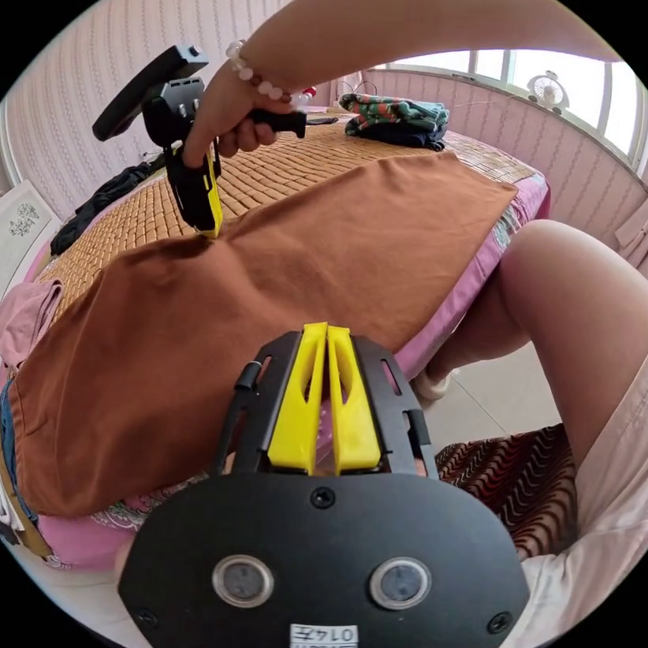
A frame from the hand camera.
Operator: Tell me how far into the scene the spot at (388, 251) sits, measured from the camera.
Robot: Close to 23.8 centimetres.
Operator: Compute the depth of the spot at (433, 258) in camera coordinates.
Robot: Maybe 23.1 centimetres.
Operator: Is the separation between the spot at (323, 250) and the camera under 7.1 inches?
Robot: no
